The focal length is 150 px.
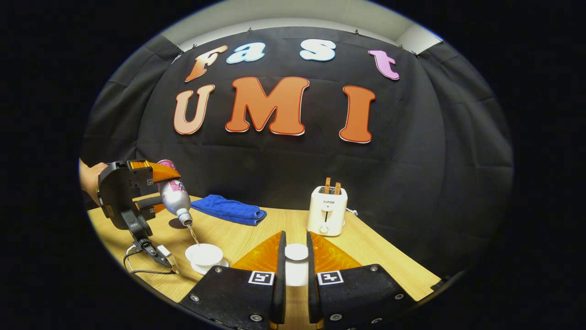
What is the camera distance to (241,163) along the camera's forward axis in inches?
26.42

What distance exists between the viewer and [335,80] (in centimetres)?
55.0

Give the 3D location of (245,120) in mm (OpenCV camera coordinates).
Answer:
(-229, -255, 624)

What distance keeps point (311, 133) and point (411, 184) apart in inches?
23.17

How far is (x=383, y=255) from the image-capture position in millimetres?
293

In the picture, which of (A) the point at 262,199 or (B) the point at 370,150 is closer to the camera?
(B) the point at 370,150

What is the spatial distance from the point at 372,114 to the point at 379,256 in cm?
63.3

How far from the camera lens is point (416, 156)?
53.4 centimetres

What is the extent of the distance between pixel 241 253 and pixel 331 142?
1.909ft

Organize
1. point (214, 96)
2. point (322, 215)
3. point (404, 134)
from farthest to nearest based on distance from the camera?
1. point (214, 96)
2. point (404, 134)
3. point (322, 215)

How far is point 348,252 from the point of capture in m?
0.34

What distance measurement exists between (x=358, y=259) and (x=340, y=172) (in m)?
0.44

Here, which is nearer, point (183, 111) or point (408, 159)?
point (408, 159)

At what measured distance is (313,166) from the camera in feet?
2.15

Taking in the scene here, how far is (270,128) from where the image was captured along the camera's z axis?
0.63m

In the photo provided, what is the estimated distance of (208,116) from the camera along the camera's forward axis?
625 mm

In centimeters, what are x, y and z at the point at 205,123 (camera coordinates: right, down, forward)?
(-46.2, -26.4, 63.2)
